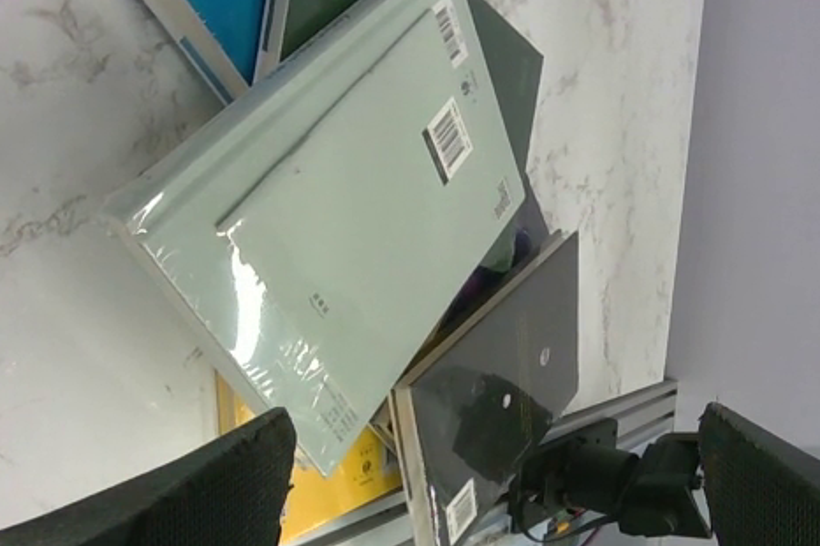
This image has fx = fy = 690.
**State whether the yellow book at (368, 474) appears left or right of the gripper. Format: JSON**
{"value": "left"}

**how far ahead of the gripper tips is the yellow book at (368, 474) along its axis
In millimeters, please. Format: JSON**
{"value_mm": 122}

